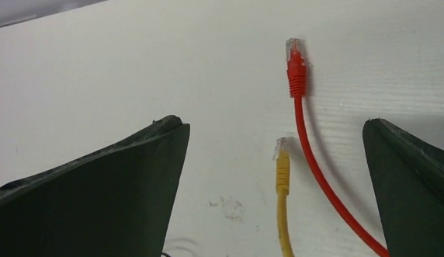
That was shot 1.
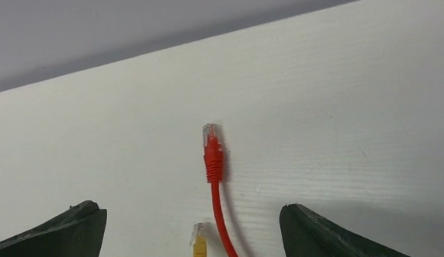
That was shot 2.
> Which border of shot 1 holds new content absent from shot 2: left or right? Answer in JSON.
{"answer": "left"}
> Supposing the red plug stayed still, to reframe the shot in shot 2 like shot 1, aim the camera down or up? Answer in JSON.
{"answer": "down"}
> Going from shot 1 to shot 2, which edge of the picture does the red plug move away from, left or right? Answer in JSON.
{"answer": "right"}
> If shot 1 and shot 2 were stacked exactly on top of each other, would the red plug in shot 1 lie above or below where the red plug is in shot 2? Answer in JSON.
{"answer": "above"}
